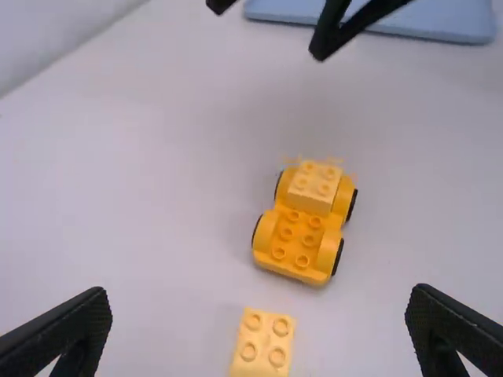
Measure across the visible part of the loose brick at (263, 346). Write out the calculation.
Physical size: about 3.0 cm
Edge pixels: (236, 341), (290, 351)
Apparent size = sqrt((290 - 236)^2 + (351 - 341)^2) = 55 px
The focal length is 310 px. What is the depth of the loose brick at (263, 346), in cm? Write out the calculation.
Depth = focal length * physical size / apparent size = 310 * 3.0 / 55 = 16.9 cm
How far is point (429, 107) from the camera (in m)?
0.33
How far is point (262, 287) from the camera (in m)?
0.21
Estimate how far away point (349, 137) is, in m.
0.30
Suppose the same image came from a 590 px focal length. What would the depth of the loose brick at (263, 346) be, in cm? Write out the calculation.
Depth = focal length * physical size / apparent size = 590 * 3.0 / 55 = 32.2 cm
